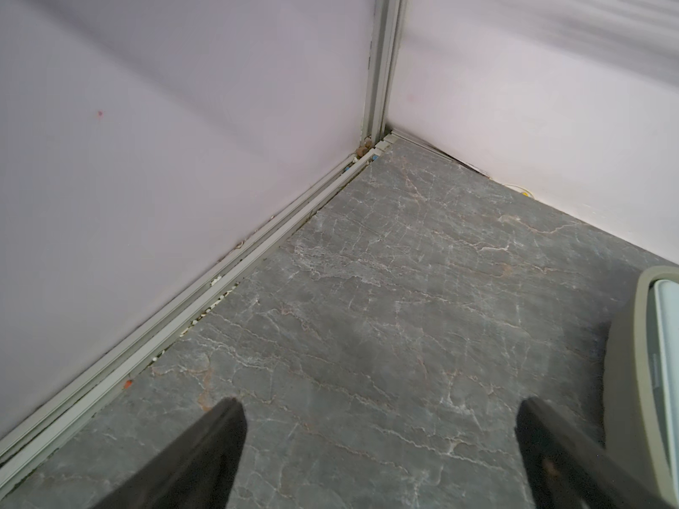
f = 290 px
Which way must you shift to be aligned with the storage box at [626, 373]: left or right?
From what I can see, right.

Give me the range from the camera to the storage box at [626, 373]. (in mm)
The depth is 215 mm.

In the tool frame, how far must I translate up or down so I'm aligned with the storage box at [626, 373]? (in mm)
It's 86 mm down.

